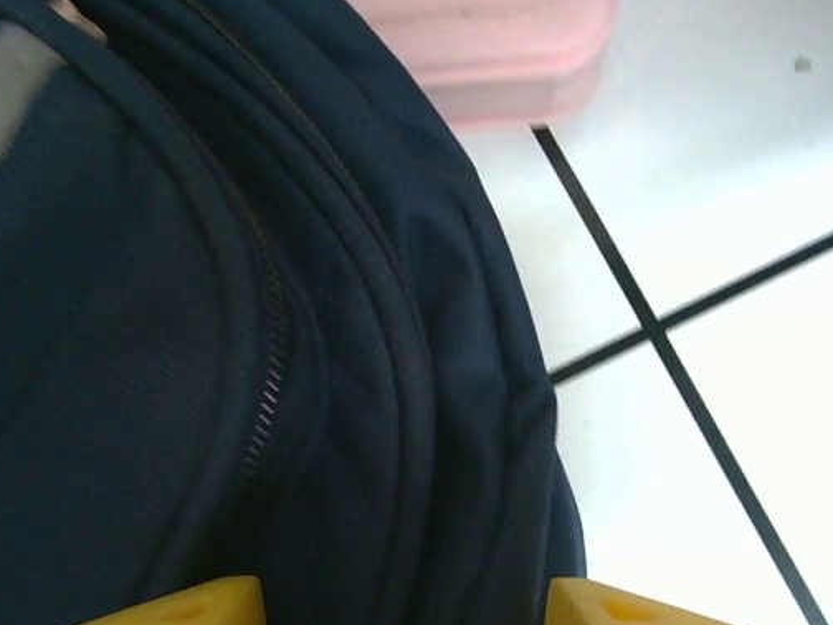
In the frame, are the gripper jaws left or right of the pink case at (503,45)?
Left.

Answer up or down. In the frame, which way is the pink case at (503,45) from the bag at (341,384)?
Up.

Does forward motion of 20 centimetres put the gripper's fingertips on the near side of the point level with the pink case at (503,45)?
Nope.

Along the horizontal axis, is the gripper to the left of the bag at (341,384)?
Nope.

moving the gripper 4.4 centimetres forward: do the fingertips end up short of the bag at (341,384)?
Nope.

